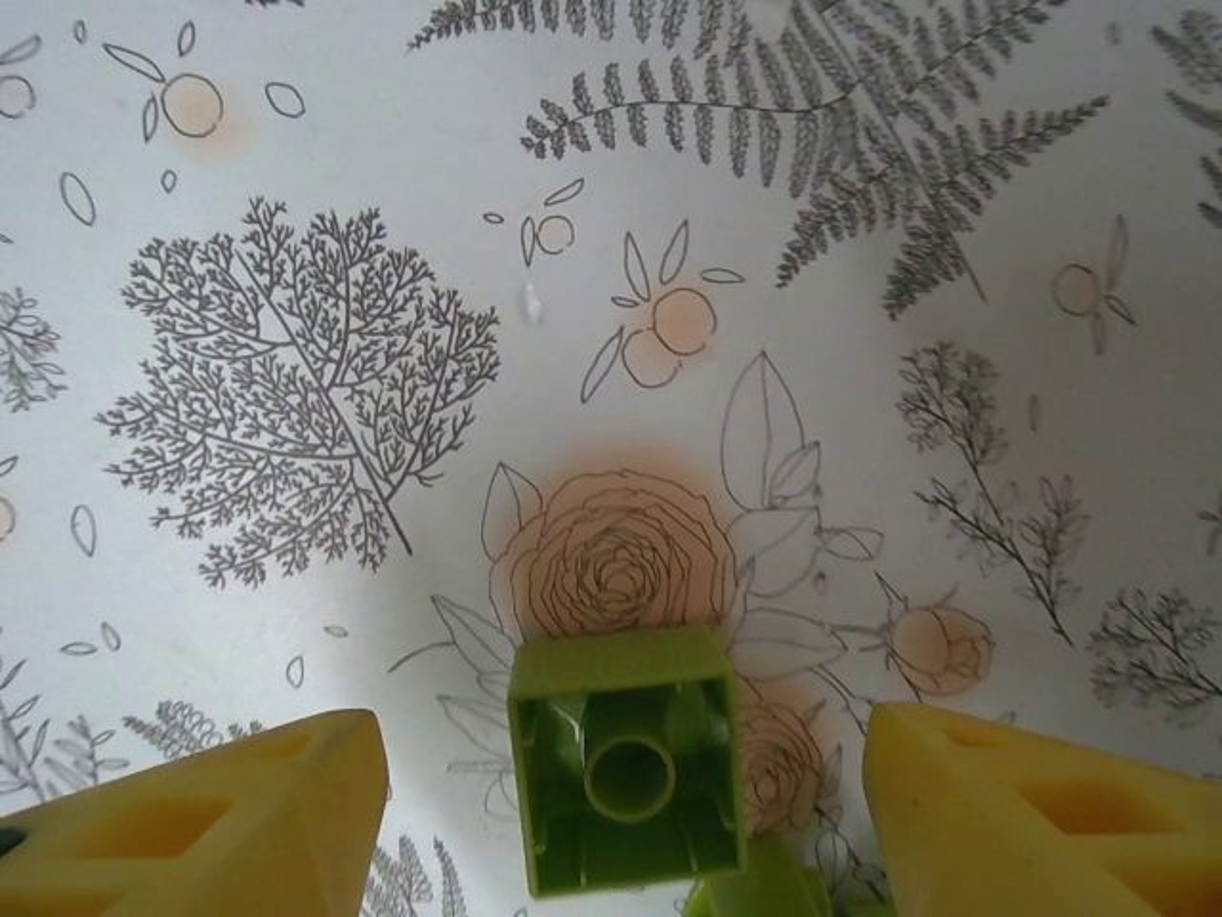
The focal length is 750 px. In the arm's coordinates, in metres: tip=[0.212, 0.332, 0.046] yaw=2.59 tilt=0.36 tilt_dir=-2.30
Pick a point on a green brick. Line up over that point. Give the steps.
Green brick: pixel (627, 784)
Spot straight below the gripper: (617, 698)
Gap right in the image ≈ 0.002 m
Gap up in the image ≈ -0.015 m
Image right, in the arm's axes = (cos(yaw), sin(yaw)) = (cos(2.59), sin(2.59)) = (-0.852, 0.524)
Image up, in the arm's axes = (-sin(yaw), cos(yaw)) = (-0.524, -0.852)
Move = gap right * image right + gap up * image up = 0.002 * (-0.852, 0.524) + (-0.015) * (-0.524, -0.852) = (0.006, 0.014) m
Target = tip + move = (0.212, 0.332) + (0.006, 0.014) = (0.218, 0.346) m
Distance to move = sqrt(0.006^2 + 0.014^2) = 0.015 m
Lined up already (within 0.02 m)? 0.015 < 0.02, so yes
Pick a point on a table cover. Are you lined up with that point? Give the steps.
Table cover: pixel (344, 172)
Spot straight below the gripper: (617, 698)
Gap right in the image ≈ -0.040 m
Gap up in the image ≈ 0.078 m
Image right, in the arm's axes = (cos(yaw), sin(yaw)) = (cos(2.59), sin(2.59)) = (-0.852, 0.524)
Image up, in the arm's axes = (-sin(yaw), cos(yaw)) = (-0.524, -0.852)
Move = gap right * image right + gap up * image up = -0.040 * (-0.852, 0.524) + 0.078 * (-0.524, -0.852) = (-0.007, -0.087) m
Target = tip + move = (0.212, 0.332) + (-0.007, -0.087) = (0.205, 0.245) m
Distance to move = sqrt((-0.007)^2 + (-0.087)^2) = 0.087 m
Lined up (within 0.02 m)? 0.087 >= 0.02, so no
